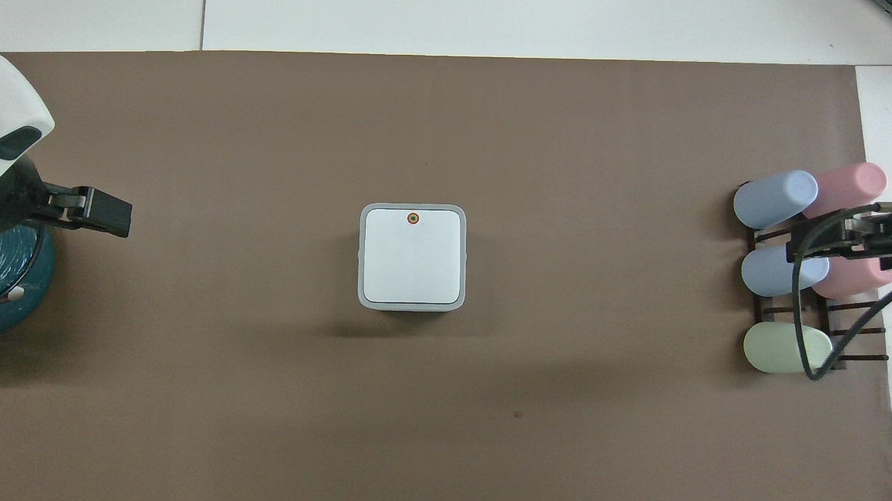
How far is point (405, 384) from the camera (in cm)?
85.5
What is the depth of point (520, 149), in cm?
90.9
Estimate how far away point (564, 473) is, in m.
0.84
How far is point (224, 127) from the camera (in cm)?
90.6
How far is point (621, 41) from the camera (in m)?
0.94
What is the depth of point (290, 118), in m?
0.92
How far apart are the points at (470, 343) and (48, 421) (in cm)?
66.7
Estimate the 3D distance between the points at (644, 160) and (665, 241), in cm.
14.0
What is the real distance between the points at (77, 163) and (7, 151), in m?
0.60
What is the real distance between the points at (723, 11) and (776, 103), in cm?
19.3
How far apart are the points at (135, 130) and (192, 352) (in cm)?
38.7
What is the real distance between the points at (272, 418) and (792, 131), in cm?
99.4
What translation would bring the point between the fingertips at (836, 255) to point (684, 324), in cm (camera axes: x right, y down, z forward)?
1.3, 10.7, 34.1
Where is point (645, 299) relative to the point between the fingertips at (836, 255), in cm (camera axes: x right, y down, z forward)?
-4.6, 6.7, 34.8
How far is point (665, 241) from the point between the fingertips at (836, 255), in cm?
35.9
